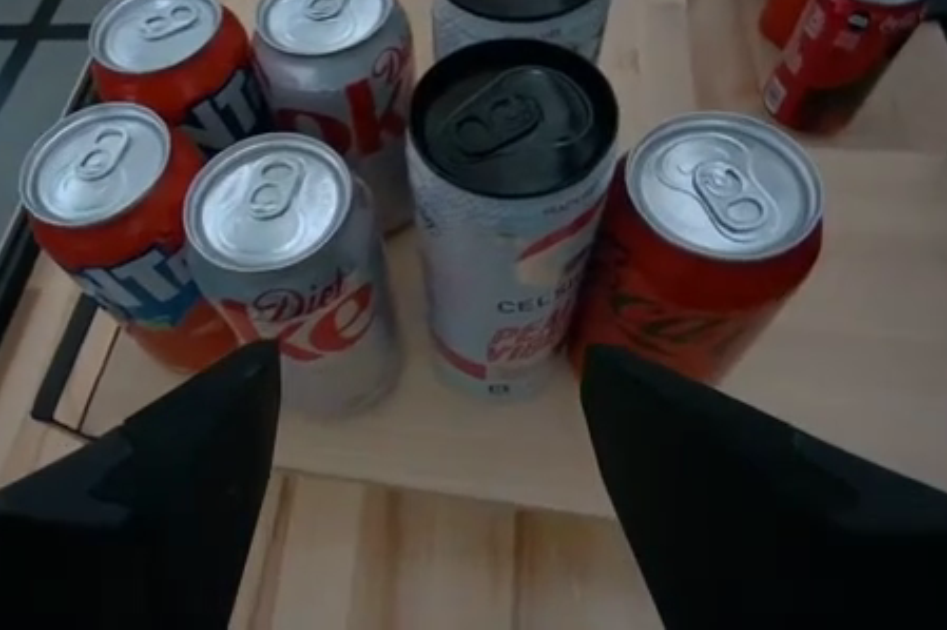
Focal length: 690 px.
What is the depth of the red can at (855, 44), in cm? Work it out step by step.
Actual size ≈ 6.3 cm
Endpoints: (807, 10), (886, 66)
Apparent size = √((886 − 807)² + (66 − 10)²) = 97 px
Depth = focal length × actual size / apparent size = 690 × 6.3 / 97 = 44.8 cm
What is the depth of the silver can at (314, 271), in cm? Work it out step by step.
Actual size ≈ 5.7 cm
Endpoints: (210, 300), (383, 253)
Apparent size = √((383 − 210)² + (300 − 253)²) = 179 px
Depth = focal length × actual size / apparent size = 690 × 5.7 / 179 = 22.0 cm
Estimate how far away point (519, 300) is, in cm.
20.6
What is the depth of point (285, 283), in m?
0.198
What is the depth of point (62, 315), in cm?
51.5
